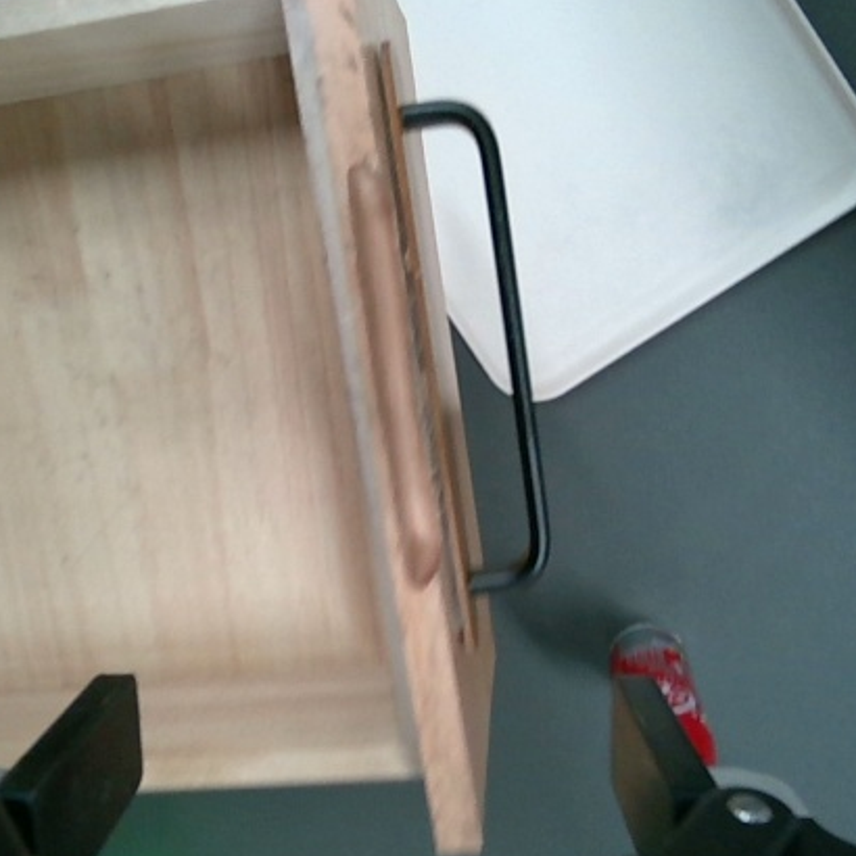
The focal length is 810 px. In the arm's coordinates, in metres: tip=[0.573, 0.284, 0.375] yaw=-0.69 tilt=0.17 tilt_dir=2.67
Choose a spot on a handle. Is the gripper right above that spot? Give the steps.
Handle: at (437, 111)
Spot straight below the gripper: (438, 532)
Offset right in the picture ~ -0.002 m
Offset up in the picture ~ 0.132 m
Picture right, in the arm's axes = (cos(yaw), sin(yaw)) = (cos(-0.69), sin(-0.69)) = (0.771, -0.637)
Picture up, in the arm's axes = (-sin(yaw), cos(yaw)) = (0.637, 0.771)
Move = offset right * picture right + offset up * picture up = -0.002 * (0.771, -0.637) + 0.132 * (0.637, 0.771) = (0.083, 0.103) m
Target = tip + move = (0.573, 0.284) + (0.083, 0.103) = (0.656, 0.387) m
Length of the move = sqrt(0.083**2 + 0.103**2) = 0.132 m
Lined up (within 0.02 m)? 0.132 >= 0.02, so no
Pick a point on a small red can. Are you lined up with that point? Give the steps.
Small red can: at (650, 652)
Spot straight below the gripper: (438, 532)
Offset right in the picture ~ 0.098 m
Offset up in the picture ~ -0.159 m
Picture right, in the arm's axes = (cos(yaw), sin(yaw)) = (cos(-0.69), sin(-0.69)) = (0.771, -0.637)
Picture up, in the arm's axes = (-sin(yaw), cos(yaw)) = (0.637, 0.771)
Move = offset right * picture right + offset up * picture up = 0.098 * (0.771, -0.637) + (-0.159) * (0.637, 0.771) = (-0.026, -0.185) m
Target = tip + move = (0.573, 0.284) + (-0.026, -0.185) = (0.547, 0.099) m
Length of the move = sqrt((-0.026)**2 + (-0.185)**2) = 0.187 m
Lined up (within 0.02 m)? 0.187 >= 0.02, so no
